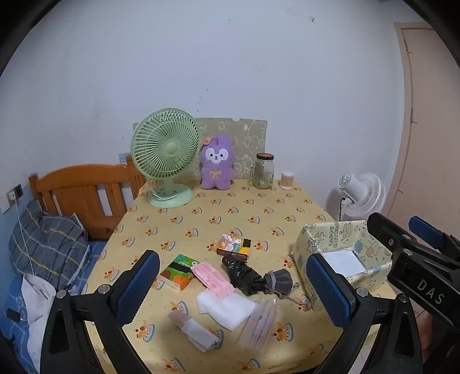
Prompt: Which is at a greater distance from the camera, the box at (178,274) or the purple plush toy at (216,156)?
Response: The purple plush toy.

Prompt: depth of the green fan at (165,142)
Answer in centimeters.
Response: Approximately 44.2 cm.

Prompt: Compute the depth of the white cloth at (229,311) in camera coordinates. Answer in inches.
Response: Approximately 9.9 in.

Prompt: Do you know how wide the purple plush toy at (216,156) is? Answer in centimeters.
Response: Approximately 12.9 cm.

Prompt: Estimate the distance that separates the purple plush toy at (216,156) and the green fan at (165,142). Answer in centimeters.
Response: Approximately 27.0 cm.

